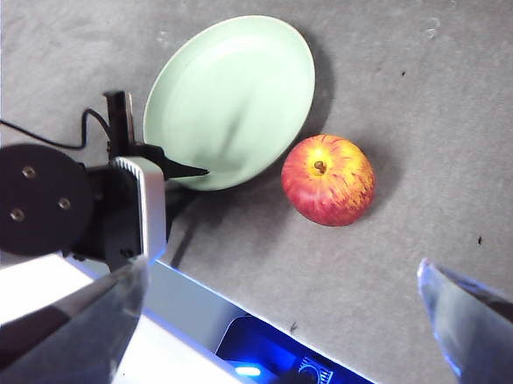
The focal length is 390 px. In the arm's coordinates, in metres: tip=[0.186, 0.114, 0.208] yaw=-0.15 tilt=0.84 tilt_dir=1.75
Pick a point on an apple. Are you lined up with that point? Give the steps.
Apple: pixel (327, 173)
Going straight down, the gripper lands at: (373, 325)
Gap right in the image ≈ -0.016 m
Gap up in the image ≈ 0.103 m
Image right, in the arm's axes = (cos(yaw), sin(yaw)) = (cos(-0.15), sin(-0.15)) = (0.989, -0.149)
Image up, in the arm's axes = (-sin(yaw), cos(yaw)) = (0.149, 0.989)
Move = gap right × image right + gap up × image up = -0.016 × (0.989, -0.149) + 0.103 × (0.149, 0.989) = (0.000, 0.104) m
Goal = tip + move = (0.186, 0.114) + (0.000, 0.104) = (0.186, 0.218) m
Length of the move = √(0.000² + 0.104²) = 0.104 m
Lined up (within 0.02 m)? 0.104 ≥ 0.02, so no
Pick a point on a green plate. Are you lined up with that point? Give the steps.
Green plate: pixel (230, 98)
Going straight down, the gripper lands at: (373, 325)
Gap right in the image ≈ -0.136 m
Gap up in the image ≈ 0.242 m
Image right, in the arm's axes = (cos(yaw), sin(yaw)) = (cos(-0.15), sin(-0.15)) = (0.989, -0.149)
Image up, in the arm's axes = (-sin(yaw), cos(yaw)) = (0.149, 0.989)
Move = gap right × image right + gap up × image up = -0.136 × (0.989, -0.149) + 0.242 × (0.149, 0.989) = (-0.098, 0.260) m
Goal = tip + move = (0.186, 0.114) + (-0.098, 0.260) = (0.088, 0.374) m
Length of the move = √((-0.098)² + 0.260²) = 0.278 m
Lined up (within 0.02 m)? 0.278 ≥ 0.02, so no
